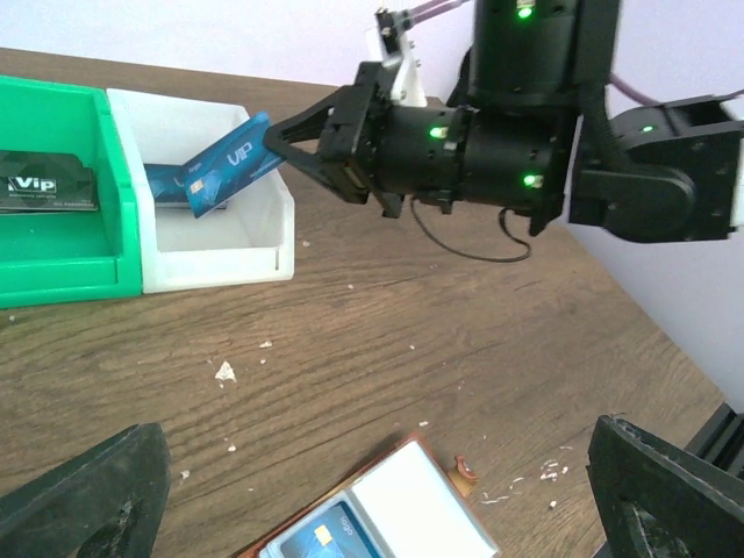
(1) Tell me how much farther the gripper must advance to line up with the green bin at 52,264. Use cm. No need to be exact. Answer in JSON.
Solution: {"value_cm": 20}
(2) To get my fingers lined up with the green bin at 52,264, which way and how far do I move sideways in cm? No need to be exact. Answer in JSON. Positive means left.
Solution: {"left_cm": 21}
